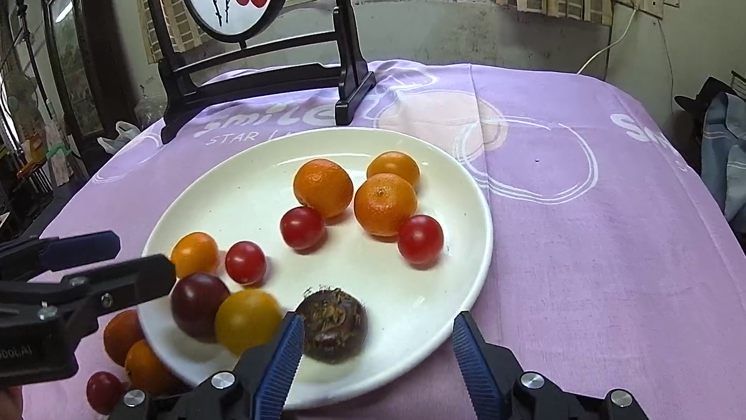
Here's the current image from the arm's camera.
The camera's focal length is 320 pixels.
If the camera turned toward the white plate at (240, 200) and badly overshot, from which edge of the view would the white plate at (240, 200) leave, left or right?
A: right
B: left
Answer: A
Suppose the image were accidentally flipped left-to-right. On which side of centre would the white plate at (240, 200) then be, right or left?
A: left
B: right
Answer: B
